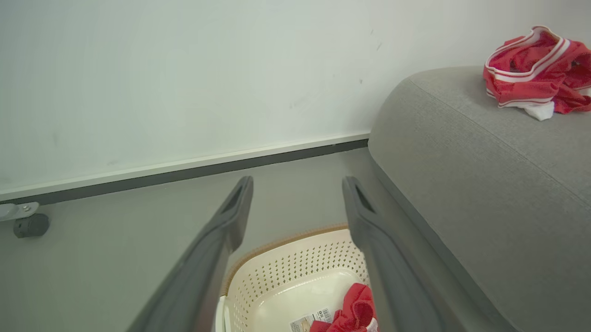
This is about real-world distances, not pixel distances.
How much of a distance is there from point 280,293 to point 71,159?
58.3 cm

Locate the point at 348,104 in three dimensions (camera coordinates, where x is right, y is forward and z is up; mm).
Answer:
(156, 668, 213)

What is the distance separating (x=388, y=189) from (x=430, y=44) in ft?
1.417

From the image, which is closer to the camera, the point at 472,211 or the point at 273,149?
the point at 472,211

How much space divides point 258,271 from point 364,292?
0.211 metres

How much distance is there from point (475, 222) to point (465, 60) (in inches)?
23.54

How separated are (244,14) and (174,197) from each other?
484 millimetres

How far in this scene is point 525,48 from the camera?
0.374 meters

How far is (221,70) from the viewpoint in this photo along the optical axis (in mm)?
492

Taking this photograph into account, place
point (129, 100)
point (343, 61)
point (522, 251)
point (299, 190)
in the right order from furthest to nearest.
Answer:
point (299, 190) > point (343, 61) > point (129, 100) > point (522, 251)

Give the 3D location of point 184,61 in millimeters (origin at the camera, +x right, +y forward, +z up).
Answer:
(-236, 456, 239)

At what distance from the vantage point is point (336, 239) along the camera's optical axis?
0.434m

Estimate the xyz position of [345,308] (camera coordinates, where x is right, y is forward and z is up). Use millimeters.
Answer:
(90, 407, -248)

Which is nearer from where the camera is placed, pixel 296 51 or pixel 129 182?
pixel 296 51

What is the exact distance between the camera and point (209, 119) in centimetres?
55.6

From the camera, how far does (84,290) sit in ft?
1.397

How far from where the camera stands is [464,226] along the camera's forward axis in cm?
39.7

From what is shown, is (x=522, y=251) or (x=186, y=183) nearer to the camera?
(x=522, y=251)

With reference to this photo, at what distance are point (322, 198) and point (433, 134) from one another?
32.6cm

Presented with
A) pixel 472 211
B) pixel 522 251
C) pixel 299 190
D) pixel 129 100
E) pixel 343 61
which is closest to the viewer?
pixel 522 251

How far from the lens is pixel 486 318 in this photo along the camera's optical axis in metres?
0.423

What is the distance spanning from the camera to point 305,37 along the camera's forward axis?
501 mm

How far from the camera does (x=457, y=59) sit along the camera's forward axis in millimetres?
680
